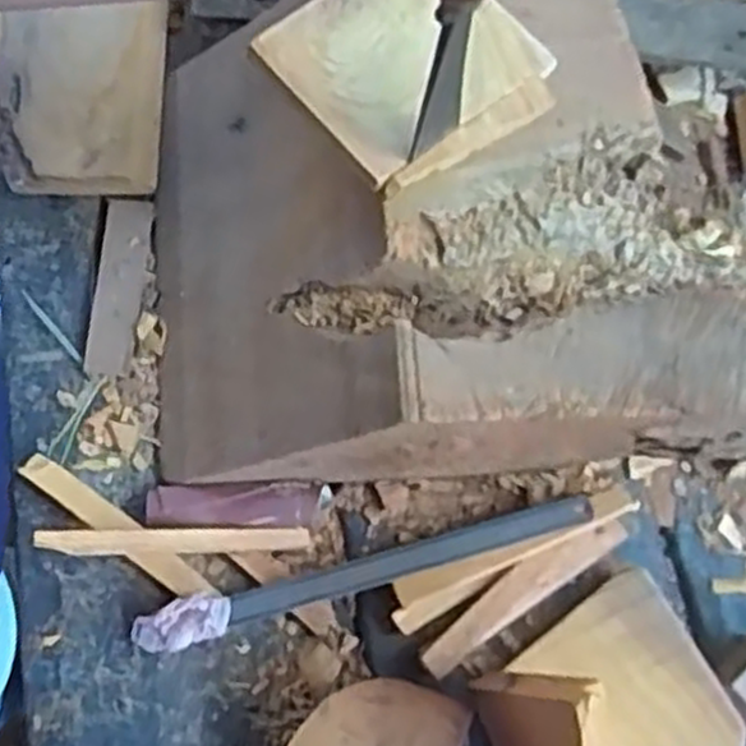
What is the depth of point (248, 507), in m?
0.655
